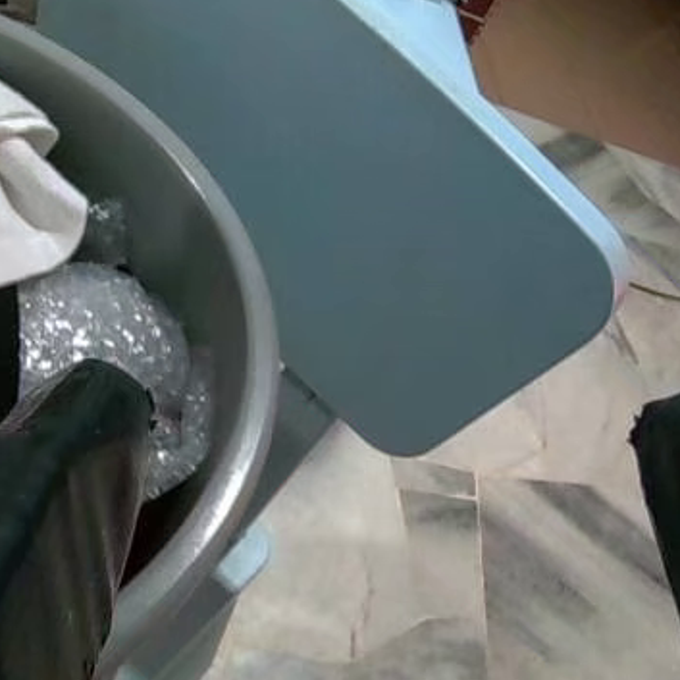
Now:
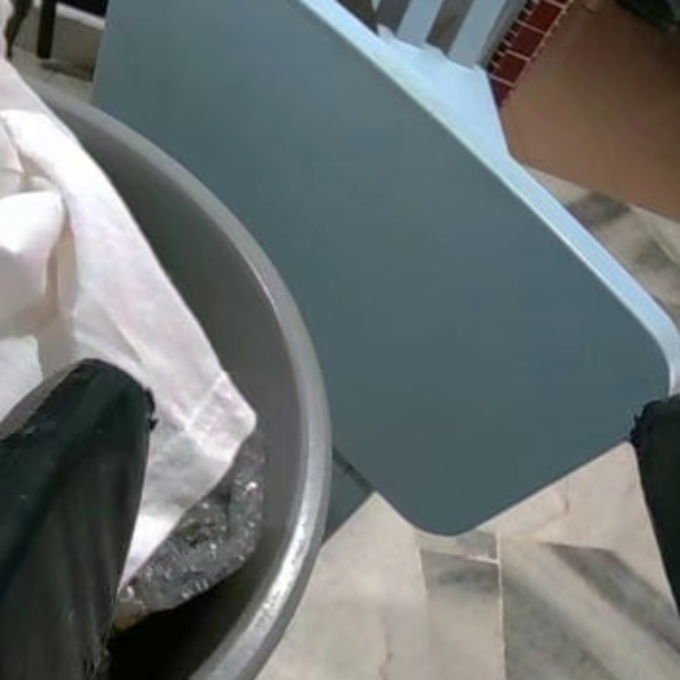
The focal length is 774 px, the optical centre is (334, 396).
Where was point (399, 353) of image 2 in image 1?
[355, 279]
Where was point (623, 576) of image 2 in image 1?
[600, 510]
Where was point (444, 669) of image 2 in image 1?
[425, 603]
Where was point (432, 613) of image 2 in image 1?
[412, 550]
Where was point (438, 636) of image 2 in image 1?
[418, 572]
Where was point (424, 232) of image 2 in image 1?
[373, 154]
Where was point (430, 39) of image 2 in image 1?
out of view
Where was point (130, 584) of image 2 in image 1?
hidden
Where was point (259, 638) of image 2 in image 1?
[207, 540]
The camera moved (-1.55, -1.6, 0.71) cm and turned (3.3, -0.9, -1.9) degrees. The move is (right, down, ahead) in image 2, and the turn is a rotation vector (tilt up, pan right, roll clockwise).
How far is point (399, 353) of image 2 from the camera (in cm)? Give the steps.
In image 1: (355, 279)
Lens distortion: small
Corrected for the turn = (355, 279) rotated by (-3.3, 0.9, 1.9) degrees = (370, 325)
Disparity in x = 370 - 399 = -29 px
Pixels from centre = 370 - 334 = 36 px
Depth = (focal length × move right - pixels from centre × move ahead) / disparity = (774 × (-1.55) - 36 × 0.71) / (-29) = (-1199.7 - 25.56) / (-29) = -1225.26 / (-29) = 42.3 cm
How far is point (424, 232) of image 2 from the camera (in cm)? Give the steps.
In image 1: (373, 154)
Lens distortion: small
Corrected for the turn = (373, 154) rotated by (-3.3, 0.9, 1.9) degrees = (392, 203)
Disparity in x = 392 - 424 = -32 px
Pixels from centre = 392 - 334 = 58 px
Depth = (focal length × move right - pixels from centre × move ahead) / disparity = (774 × (-1.55) - 58 × 0.71) / (-32) = (-1199.7 - 41.18) / (-32) = -1240.88 / (-32) = 38.8 cm
